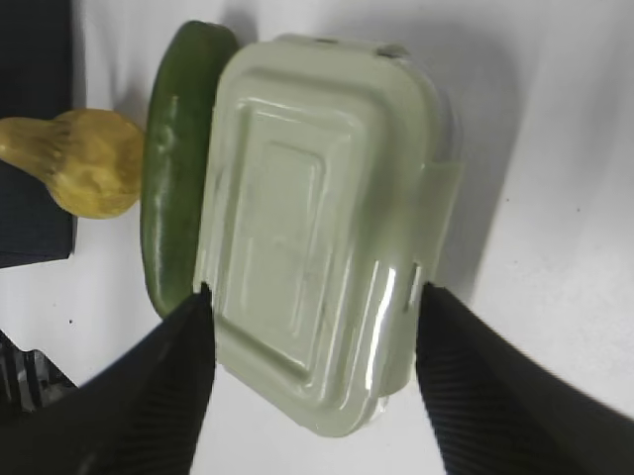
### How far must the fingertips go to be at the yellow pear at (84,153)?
8.8 in

